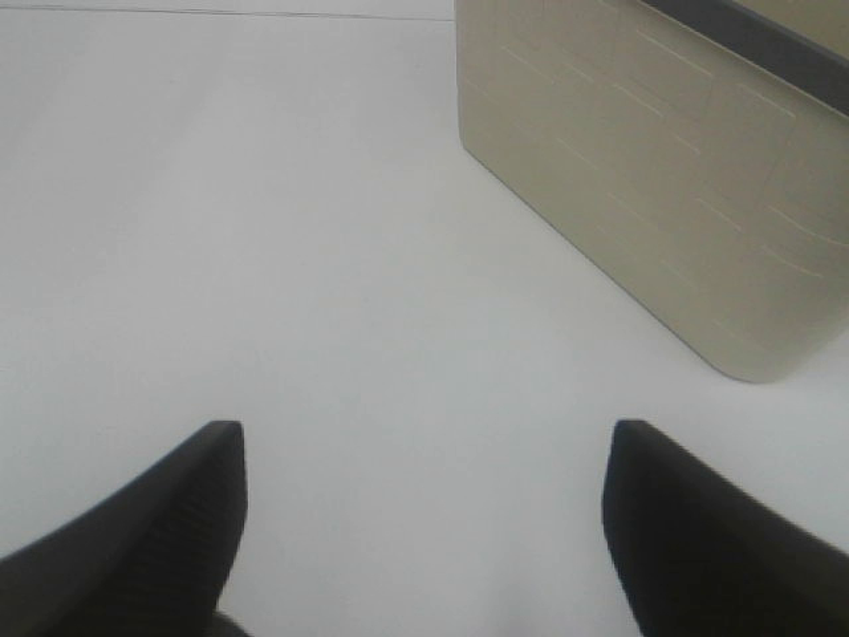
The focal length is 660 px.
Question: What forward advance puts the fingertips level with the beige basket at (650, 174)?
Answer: Roughly 26.9 cm.

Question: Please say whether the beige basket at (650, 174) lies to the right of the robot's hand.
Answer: yes

